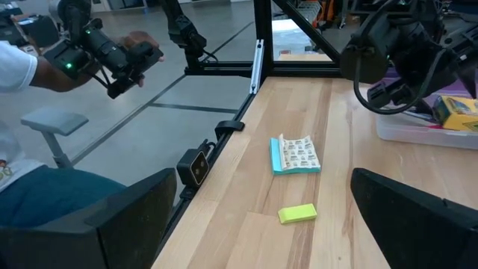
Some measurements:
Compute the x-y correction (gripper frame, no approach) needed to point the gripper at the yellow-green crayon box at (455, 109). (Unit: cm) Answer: 34.0 right; 4.2 down
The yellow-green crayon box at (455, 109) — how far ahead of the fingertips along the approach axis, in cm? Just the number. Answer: 28.6
